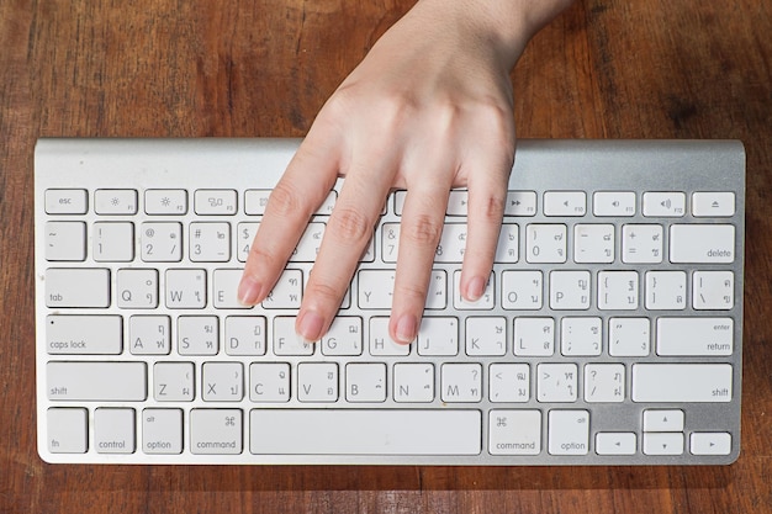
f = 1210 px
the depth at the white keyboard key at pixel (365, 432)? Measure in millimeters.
486 millimeters
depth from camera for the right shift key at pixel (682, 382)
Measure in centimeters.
48.9 centimeters
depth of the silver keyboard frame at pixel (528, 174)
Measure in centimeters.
48.4 centimeters
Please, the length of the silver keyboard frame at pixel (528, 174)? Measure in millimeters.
281 millimeters
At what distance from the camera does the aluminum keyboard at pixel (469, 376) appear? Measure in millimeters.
485 millimeters
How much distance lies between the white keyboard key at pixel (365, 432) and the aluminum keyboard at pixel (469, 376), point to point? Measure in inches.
1.9 inches
